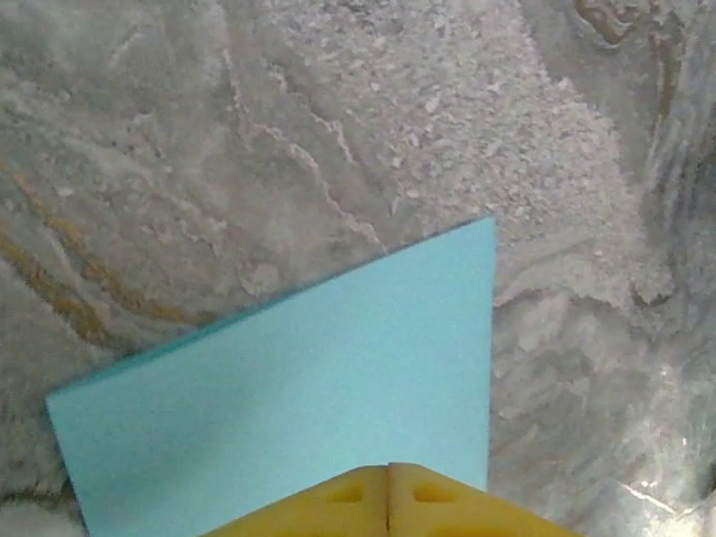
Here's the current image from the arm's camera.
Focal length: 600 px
Input: What's the camera depth reading for the spot at pixel 455,25 in cm?
Output: Looks like 11.6 cm.
Input: Report the depth value at the spot at pixel 668,236. Answer in cm.
Output: Roughly 21.3 cm from the viewpoint.
Input: Is the spot at pixel 364,487 more in the foreground than the spot at pixel 675,85?
Output: Yes.
Input: how far away is the spot at pixel 572,26 from the camera in this shot
Answer in cm.
Output: Maybe 14.1 cm.
Input: The spot at pixel 630,52 closer than the spot at pixel 99,408?
Output: No.
